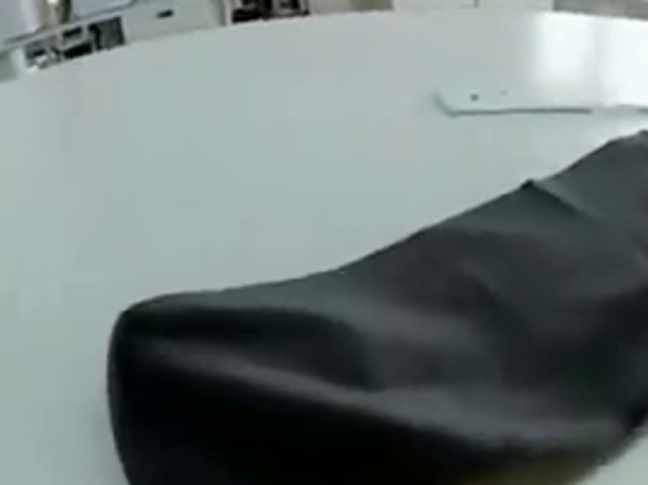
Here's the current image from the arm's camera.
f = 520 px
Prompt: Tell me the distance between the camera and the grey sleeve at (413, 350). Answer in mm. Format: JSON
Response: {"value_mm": 161}

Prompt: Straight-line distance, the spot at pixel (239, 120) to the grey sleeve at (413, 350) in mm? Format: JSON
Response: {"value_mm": 287}

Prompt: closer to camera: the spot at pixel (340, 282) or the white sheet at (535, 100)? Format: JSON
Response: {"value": "spot at pixel (340, 282)"}

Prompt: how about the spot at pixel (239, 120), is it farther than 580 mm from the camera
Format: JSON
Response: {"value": false}

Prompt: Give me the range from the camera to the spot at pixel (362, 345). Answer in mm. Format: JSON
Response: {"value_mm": 158}

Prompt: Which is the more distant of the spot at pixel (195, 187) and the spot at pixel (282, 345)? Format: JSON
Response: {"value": "spot at pixel (195, 187)"}

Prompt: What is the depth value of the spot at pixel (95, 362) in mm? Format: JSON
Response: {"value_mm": 181}

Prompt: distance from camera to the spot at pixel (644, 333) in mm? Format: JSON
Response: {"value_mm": 158}

